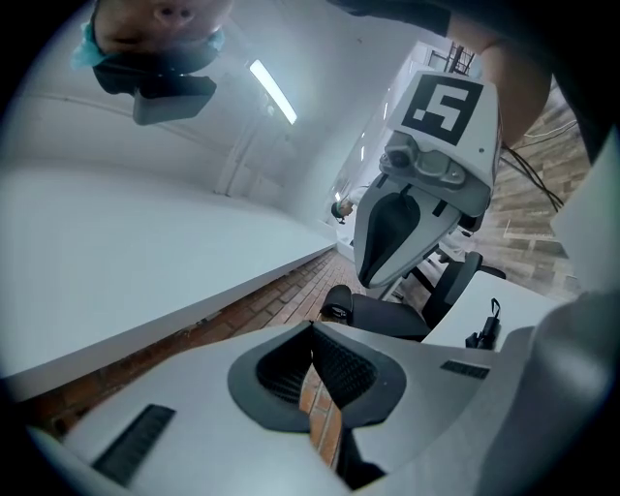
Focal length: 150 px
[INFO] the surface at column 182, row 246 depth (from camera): 0.46 m
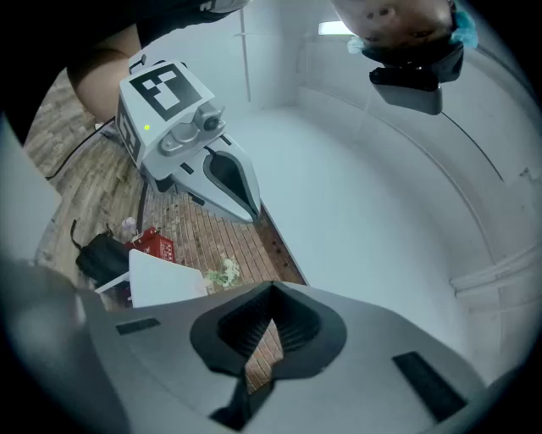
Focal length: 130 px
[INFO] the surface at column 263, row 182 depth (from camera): 1.12 m
